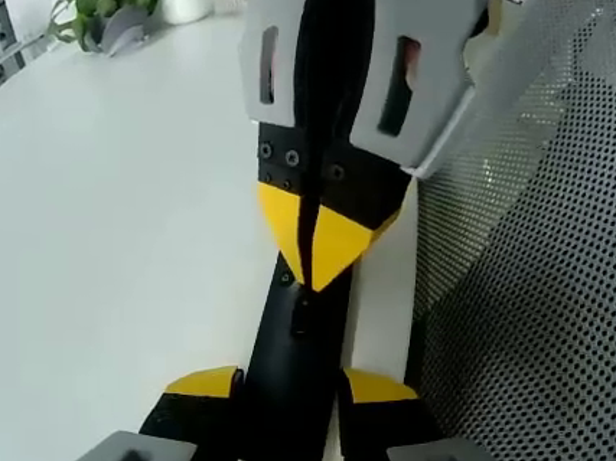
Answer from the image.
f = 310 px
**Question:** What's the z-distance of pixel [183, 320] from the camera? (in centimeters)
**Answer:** 14.5

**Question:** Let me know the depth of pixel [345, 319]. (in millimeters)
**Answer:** 143

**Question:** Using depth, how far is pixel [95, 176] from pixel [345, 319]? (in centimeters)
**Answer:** 22.6

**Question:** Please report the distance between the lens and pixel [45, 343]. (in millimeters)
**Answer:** 125

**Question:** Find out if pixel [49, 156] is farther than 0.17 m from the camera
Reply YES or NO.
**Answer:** YES

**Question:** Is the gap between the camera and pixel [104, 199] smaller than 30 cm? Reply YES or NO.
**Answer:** YES

